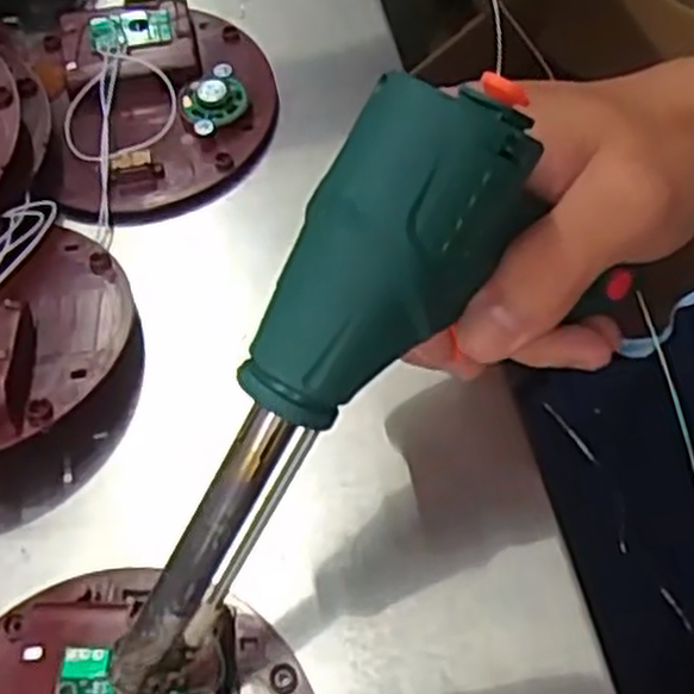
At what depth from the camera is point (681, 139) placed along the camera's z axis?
0.863 ft

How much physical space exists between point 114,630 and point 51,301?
126mm

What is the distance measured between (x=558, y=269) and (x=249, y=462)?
9.2 cm

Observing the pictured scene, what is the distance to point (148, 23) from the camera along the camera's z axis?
0.406 meters

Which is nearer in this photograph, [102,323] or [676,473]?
[102,323]

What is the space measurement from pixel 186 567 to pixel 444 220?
108 millimetres

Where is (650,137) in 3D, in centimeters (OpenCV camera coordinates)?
(8.4, -5.8, 25.2)

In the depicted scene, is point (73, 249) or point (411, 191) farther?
point (73, 249)

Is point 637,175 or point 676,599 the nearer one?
point 637,175

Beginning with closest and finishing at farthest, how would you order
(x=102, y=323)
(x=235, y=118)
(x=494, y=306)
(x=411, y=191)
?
(x=411, y=191)
(x=494, y=306)
(x=102, y=323)
(x=235, y=118)

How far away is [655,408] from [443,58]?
0.612 meters

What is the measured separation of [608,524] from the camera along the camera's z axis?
0.450 m

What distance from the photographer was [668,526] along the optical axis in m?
0.445

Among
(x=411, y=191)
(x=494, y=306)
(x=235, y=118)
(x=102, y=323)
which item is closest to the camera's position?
(x=411, y=191)

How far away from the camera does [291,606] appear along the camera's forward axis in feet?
1.281

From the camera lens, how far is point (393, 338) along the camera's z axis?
221 mm

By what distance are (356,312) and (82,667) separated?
140mm

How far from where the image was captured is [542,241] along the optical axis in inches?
9.42

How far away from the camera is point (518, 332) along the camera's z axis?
241 millimetres

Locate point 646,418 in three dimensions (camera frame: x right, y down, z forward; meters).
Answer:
(0.142, 0.033, 0.449)

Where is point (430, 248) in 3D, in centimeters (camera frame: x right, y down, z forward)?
(1.9, -2.3, 21.1)

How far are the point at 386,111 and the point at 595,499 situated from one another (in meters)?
0.292

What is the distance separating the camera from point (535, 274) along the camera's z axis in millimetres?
239
